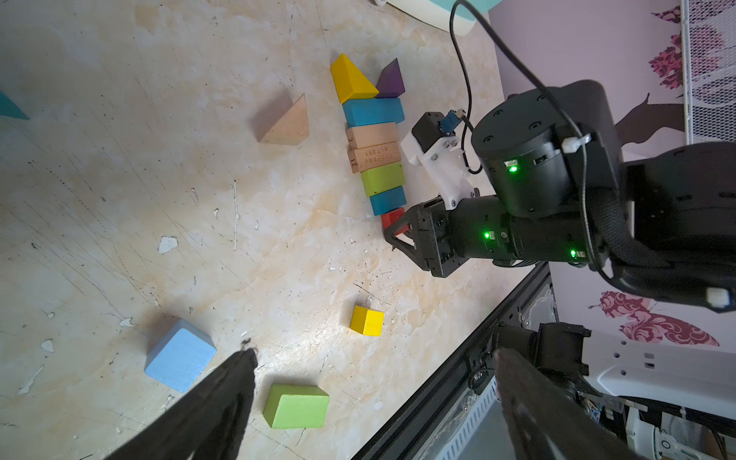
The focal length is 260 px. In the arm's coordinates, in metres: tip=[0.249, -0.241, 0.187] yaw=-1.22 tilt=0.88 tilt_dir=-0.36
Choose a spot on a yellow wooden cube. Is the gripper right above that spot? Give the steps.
Yellow wooden cube: pixel (366, 323)
Going straight down, the gripper lands at: (250, 305)
Gap right in the picture ≈ 0.113 m
Gap up in the picture ≈ -0.025 m
Picture right, in the arm's axes = (cos(yaw), sin(yaw)) = (cos(-1.22), sin(-1.22)) = (0.344, -0.939)
Picture up, in the arm's axes = (-sin(yaw), cos(yaw)) = (0.939, 0.344)
Move = gap right * picture right + gap up * picture up = 0.113 * (0.344, -0.939) + (-0.025) * (0.939, 0.344) = (0.015, -0.115) m
Goal = tip + move = (0.249, -0.241) + (0.015, -0.115) = (0.264, -0.356) m
Distance to move = sqrt(0.015^2 + (-0.115)^2) = 0.116 m
Lined up (within 0.02 m)? 0.116 >= 0.02, so no
